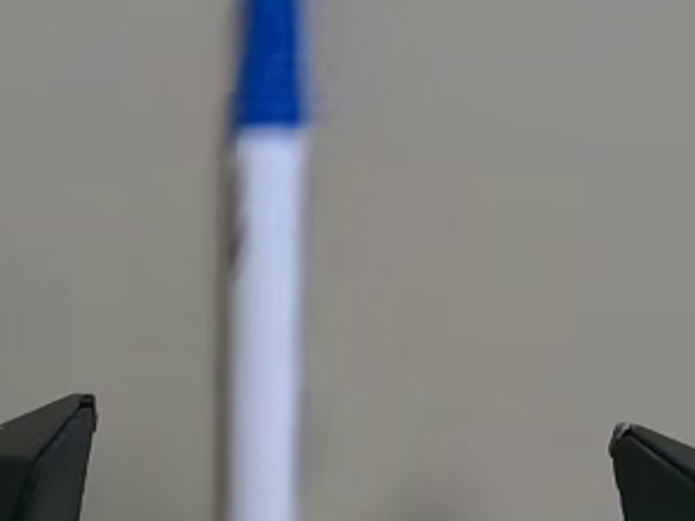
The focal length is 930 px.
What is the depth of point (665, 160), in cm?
17.1
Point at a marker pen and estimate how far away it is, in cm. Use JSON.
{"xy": [268, 287], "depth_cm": 18.3}
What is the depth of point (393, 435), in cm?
19.5
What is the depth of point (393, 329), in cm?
19.0
